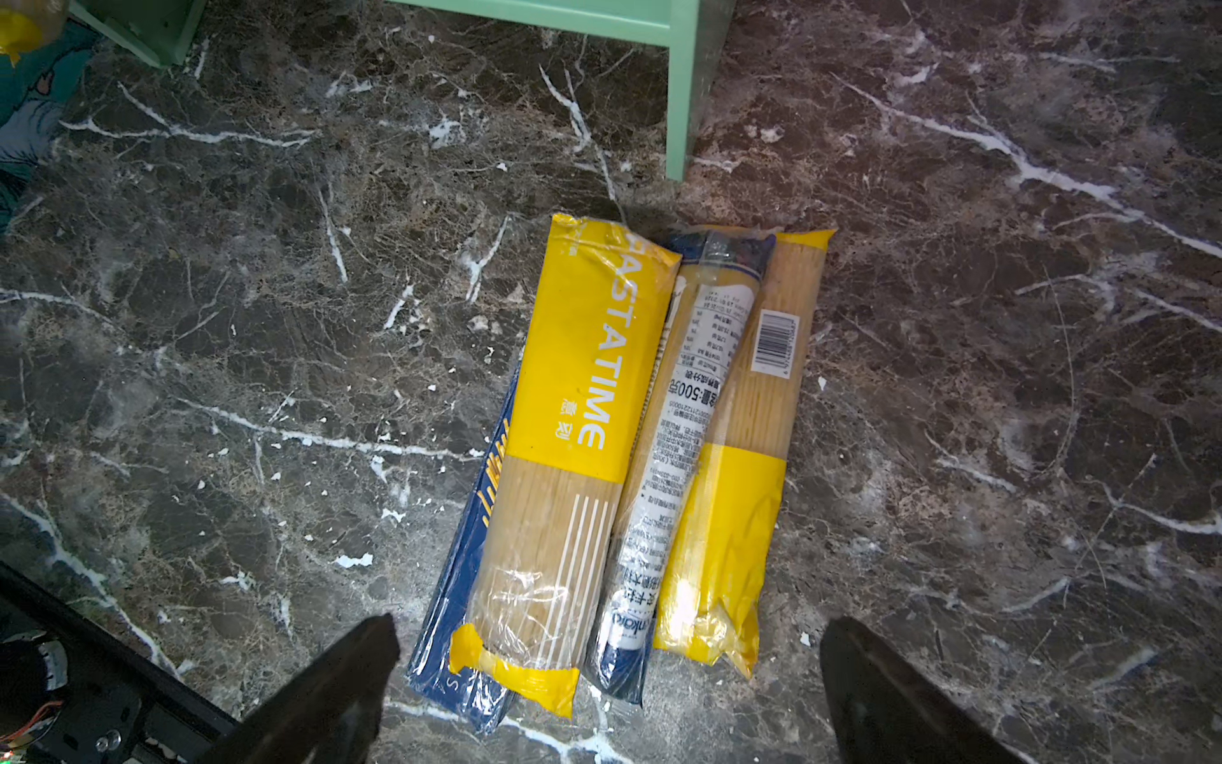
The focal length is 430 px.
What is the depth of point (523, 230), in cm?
33.8
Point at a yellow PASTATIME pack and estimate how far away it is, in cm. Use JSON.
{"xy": [608, 274], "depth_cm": 26.2}
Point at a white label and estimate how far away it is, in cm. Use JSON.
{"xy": [723, 304], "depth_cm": 25.4}
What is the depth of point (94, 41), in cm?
42.7
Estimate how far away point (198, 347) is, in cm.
36.9
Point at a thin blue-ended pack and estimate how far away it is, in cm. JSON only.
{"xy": [468, 693], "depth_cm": 27.2}
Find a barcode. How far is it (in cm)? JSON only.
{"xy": [778, 325], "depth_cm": 27.1}
